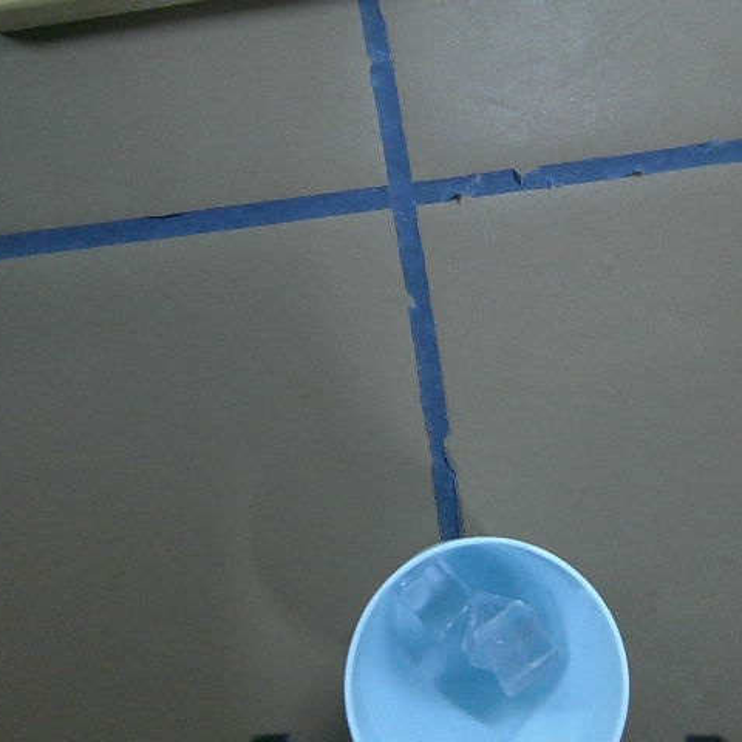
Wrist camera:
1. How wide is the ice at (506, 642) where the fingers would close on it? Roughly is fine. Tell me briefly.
From the image, the width of the ice at (506, 642) is estimated at 0.04 m.
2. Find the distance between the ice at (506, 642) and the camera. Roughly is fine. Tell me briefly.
Relative to the camera, the ice at (506, 642) sits at a depth of 0.27 m.
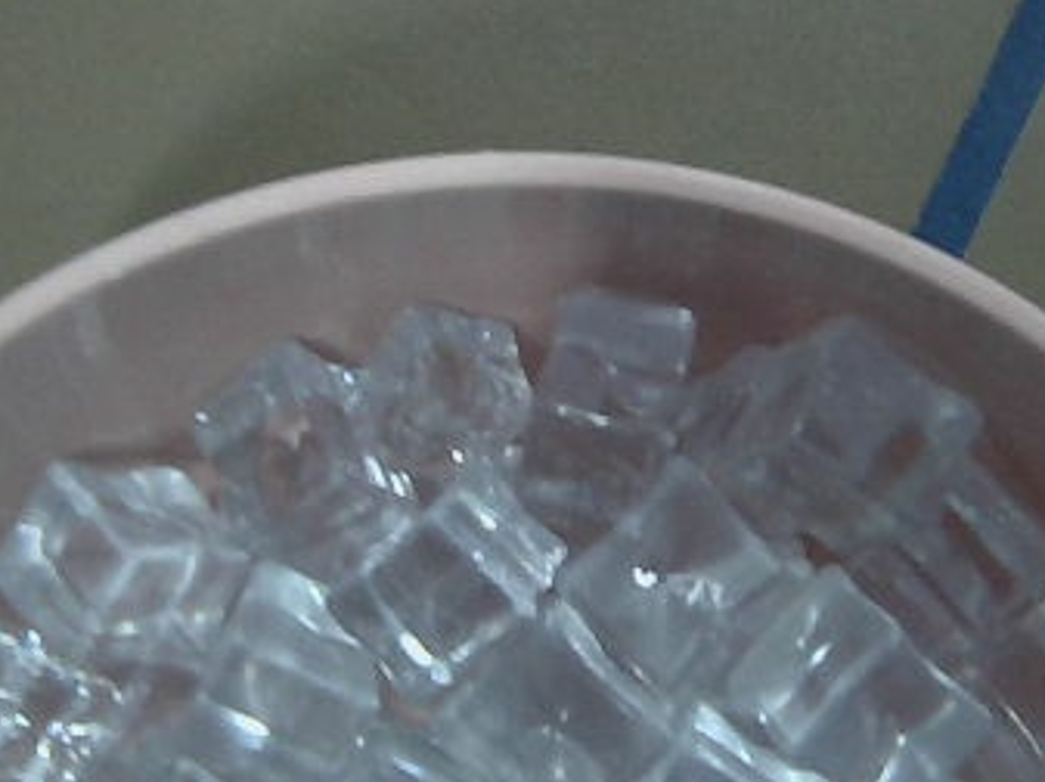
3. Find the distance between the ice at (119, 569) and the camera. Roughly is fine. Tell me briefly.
Relative to the camera, the ice at (119, 569) sits at a depth of 0.20 m.
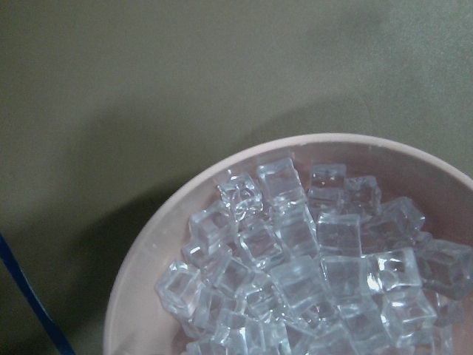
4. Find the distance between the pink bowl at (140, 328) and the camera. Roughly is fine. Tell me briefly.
Relative to the camera, the pink bowl at (140, 328) sits at a depth of 0.18 m.
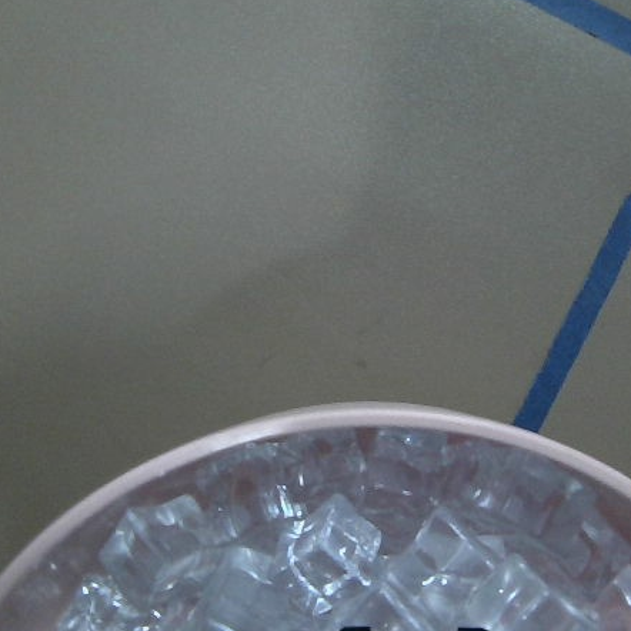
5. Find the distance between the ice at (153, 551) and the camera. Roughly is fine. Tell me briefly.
Relative to the camera, the ice at (153, 551) sits at a depth of 0.18 m.
